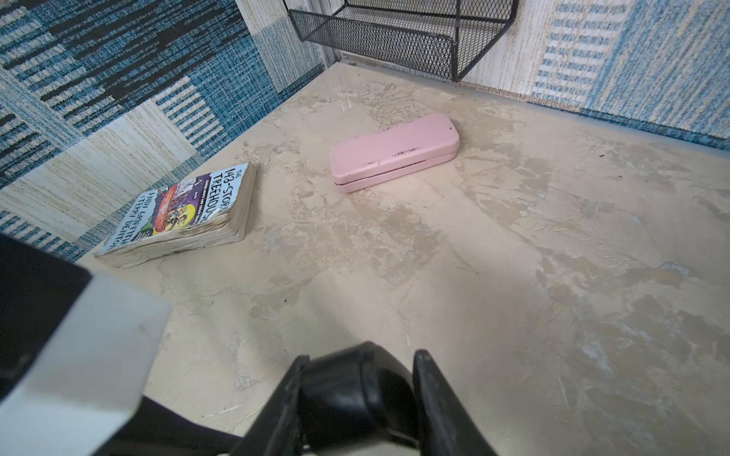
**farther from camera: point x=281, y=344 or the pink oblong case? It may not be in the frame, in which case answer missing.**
the pink oblong case

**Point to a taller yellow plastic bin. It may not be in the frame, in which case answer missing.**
missing

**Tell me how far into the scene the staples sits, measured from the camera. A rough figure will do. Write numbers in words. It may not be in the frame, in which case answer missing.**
missing

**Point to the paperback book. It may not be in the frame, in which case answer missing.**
x=181, y=213

